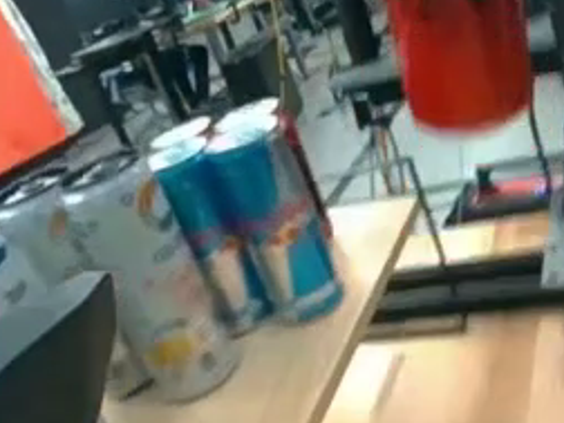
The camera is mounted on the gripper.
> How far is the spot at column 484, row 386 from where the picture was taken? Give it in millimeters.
599 millimeters
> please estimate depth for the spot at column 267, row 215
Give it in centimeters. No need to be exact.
47 centimeters
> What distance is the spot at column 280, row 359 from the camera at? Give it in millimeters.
471 millimeters
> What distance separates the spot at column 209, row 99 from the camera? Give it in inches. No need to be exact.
179 inches
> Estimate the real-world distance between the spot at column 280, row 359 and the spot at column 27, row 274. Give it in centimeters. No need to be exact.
17 centimeters
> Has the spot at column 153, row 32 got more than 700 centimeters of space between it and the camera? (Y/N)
N
